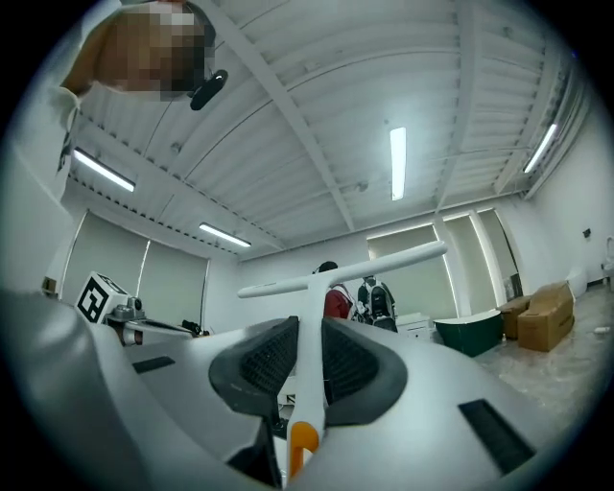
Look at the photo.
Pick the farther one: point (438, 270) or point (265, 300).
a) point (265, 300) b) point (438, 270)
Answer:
a) point (265, 300)
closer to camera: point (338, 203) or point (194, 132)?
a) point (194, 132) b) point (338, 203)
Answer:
a) point (194, 132)
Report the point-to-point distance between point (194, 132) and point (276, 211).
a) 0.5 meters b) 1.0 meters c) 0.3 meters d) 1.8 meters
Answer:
d) 1.8 meters
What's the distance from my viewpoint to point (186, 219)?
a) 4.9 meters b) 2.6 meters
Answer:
b) 2.6 meters
